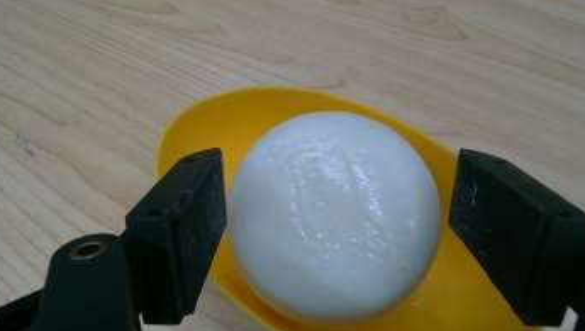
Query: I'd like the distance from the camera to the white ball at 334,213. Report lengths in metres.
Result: The depth is 0.104 metres.
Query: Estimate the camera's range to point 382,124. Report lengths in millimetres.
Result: Looks like 117 millimetres.
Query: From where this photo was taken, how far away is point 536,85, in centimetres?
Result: Estimated at 18.9 centimetres.
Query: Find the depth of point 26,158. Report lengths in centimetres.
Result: The camera is 19.4 centimetres from point 26,158.
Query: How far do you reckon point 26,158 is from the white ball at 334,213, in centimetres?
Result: Just about 17.5 centimetres.
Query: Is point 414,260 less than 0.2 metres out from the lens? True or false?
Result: True
